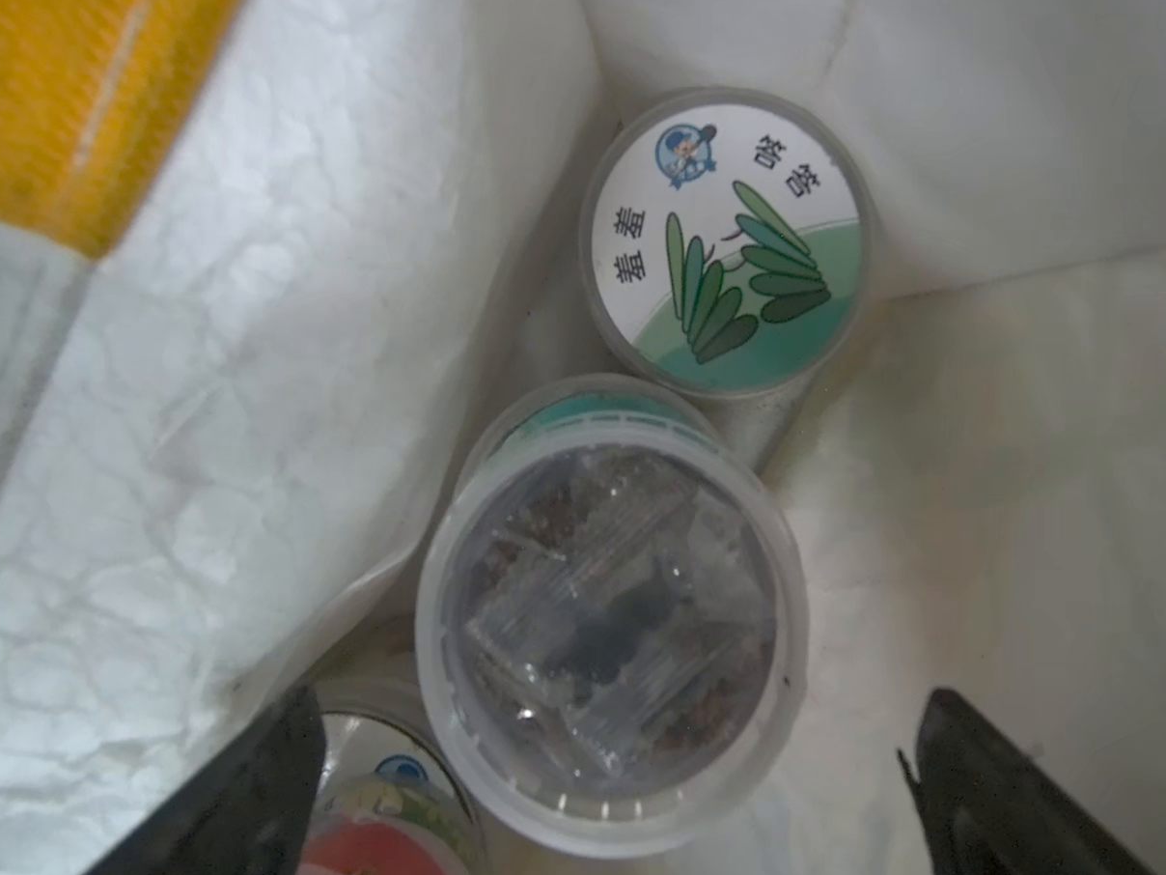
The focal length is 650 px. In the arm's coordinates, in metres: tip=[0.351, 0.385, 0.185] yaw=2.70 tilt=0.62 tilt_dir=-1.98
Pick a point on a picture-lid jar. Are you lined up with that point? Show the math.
Picture-lid jar: at (723, 239)
Where the gripper would land if it went straight down: (629, 696)
Error right in the image: about 0.024 m
Error up in the image: about 0.097 m
Image right, in the arm's axes = (cos(yaw), sin(yaw)) = (cos(2.70), sin(2.70)) = (-0.904, 0.427)
Image up, in the arm's axes = (-sin(yaw), cos(yaw)) = (-0.427, -0.904)
Move = error right * image right + error up * image up = 0.024 * (-0.904, 0.427) + 0.097 * (-0.427, -0.904) = (-0.063, -0.077) m
Target = tip + move = (0.351, 0.385) + (-0.063, -0.077) = (0.288, 0.308) m
Distance to move = sqrt((-0.063)^2 + (-0.077)^2) = 0.099 m
Lined up (within 0.02 m)? 0.099 >= 0.02, so no
